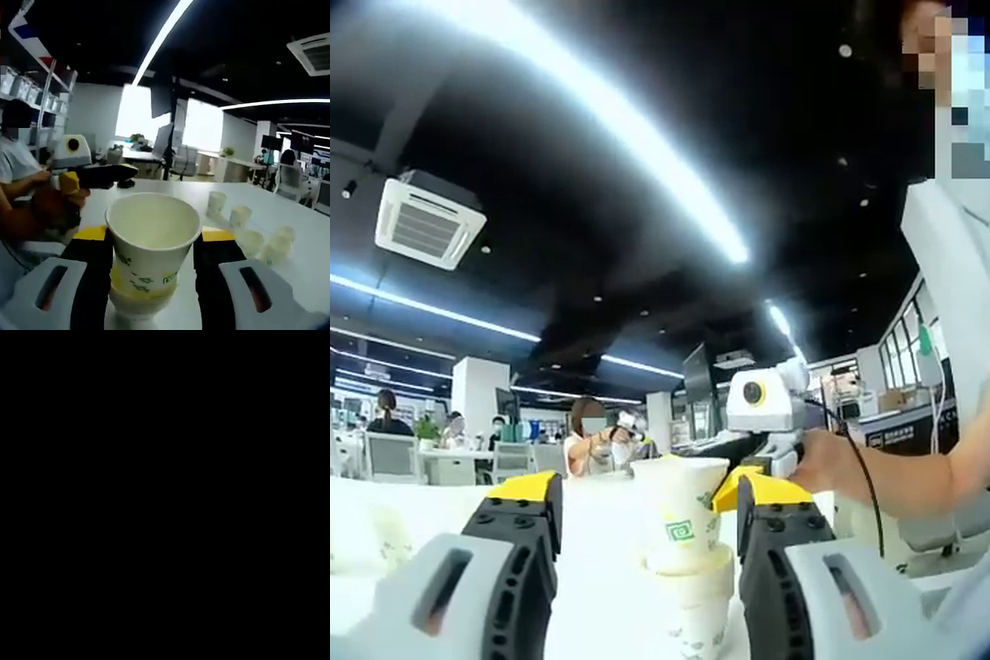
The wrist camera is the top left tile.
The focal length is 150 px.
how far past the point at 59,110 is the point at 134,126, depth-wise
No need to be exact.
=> roughly 2.7 meters
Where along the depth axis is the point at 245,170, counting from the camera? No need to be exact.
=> roughly 4.2 meters
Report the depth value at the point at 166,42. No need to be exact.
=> roughly 2.3 meters
